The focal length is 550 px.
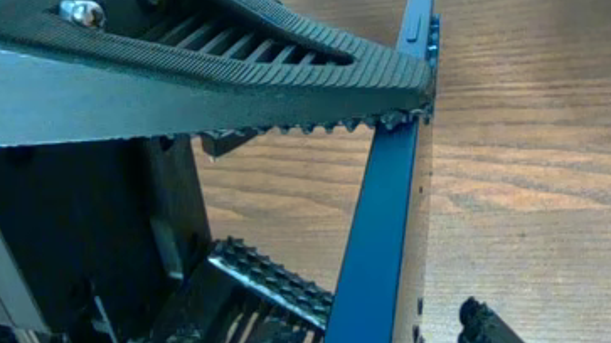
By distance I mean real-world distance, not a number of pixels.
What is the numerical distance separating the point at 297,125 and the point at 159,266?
3.62 inches

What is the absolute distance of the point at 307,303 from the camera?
0.169 meters

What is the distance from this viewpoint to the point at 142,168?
0.499ft

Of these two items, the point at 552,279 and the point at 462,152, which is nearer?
the point at 552,279

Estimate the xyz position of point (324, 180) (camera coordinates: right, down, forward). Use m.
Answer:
(0.016, 0.007, 0.425)

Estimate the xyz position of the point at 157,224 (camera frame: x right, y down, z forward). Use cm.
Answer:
(-4.2, 1.5, 16.2)

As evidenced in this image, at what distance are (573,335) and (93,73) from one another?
0.336 metres

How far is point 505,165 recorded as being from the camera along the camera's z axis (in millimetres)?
370

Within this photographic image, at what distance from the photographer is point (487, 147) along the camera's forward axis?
37.8 cm

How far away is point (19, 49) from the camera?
0.279ft

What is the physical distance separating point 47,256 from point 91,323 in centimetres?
3.9

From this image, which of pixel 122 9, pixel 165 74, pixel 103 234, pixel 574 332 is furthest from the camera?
pixel 574 332

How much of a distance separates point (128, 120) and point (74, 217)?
4.6 centimetres

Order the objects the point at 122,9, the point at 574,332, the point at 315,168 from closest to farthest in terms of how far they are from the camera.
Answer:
the point at 122,9 → the point at 574,332 → the point at 315,168

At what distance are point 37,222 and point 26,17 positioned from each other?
0.043 metres

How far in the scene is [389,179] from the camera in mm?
91

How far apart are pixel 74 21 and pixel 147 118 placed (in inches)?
1.00

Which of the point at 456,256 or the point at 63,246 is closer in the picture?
the point at 63,246

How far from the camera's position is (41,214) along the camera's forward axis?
116 millimetres

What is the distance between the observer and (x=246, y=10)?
11.6 cm

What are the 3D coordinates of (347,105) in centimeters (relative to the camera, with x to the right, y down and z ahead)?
(0.8, -1.2, 9.5)

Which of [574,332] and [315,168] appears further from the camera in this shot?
[315,168]

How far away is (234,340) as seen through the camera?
0.169 metres
